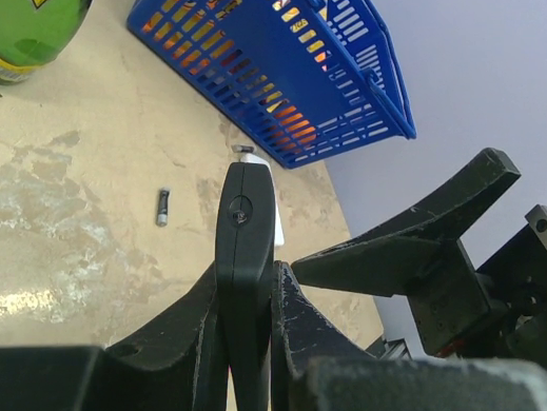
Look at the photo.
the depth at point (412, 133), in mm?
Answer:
564 millimeters.
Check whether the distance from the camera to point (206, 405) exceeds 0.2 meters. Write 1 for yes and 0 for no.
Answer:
0
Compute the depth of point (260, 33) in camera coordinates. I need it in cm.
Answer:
46.9 centimeters.
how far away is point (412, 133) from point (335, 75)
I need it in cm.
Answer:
14.1 centimeters.
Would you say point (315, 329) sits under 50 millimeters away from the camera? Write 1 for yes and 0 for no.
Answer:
0
